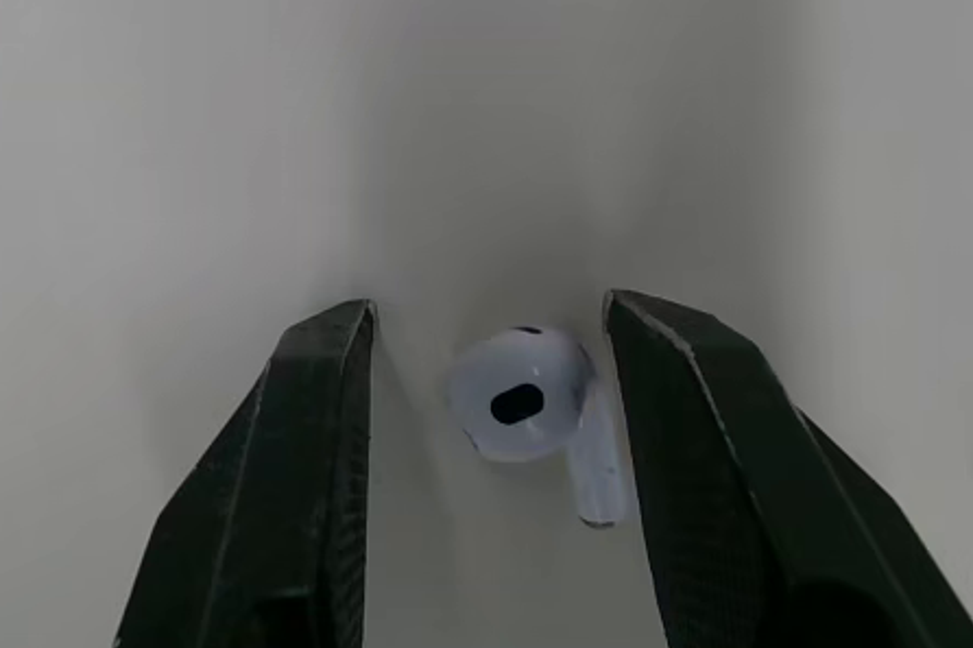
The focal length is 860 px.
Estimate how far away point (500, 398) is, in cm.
9.8
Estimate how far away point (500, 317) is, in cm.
10.1
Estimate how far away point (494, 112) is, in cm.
9.5
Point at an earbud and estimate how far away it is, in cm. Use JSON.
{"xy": [531, 398], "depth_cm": 9.8}
